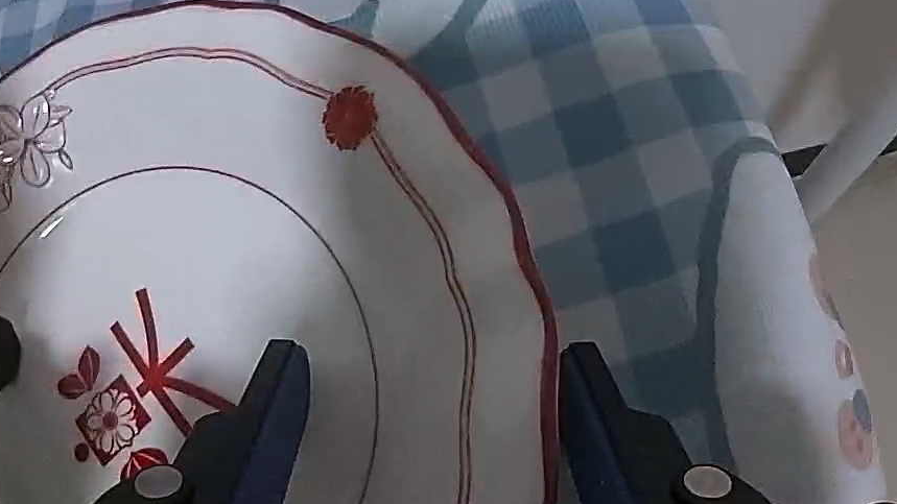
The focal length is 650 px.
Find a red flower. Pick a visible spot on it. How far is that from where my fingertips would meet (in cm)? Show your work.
Where the fingertips would meet: at (436, 374), depth ~ 12.9 cm
Red flower: at (351, 113), depth ~ 12.5 cm
Ahead = object depth - fingertip depth = 12.5 - 12.9 = -0.4 cm
Right of the fingertips ~ -1.7 cm
Down from the fingertips ~ -5.3 cm
Straight-line distance = sqrt(ahead**2 + right**2 + down**2) = sqrt((-0.4)**2 + (-1.7)**2 + (-5.3)**2) = 5.6 cm
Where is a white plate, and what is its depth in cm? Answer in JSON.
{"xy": [188, 183], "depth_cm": 14.5}
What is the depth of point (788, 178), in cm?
13.4
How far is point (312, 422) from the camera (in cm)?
12.1
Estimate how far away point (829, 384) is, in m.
0.11
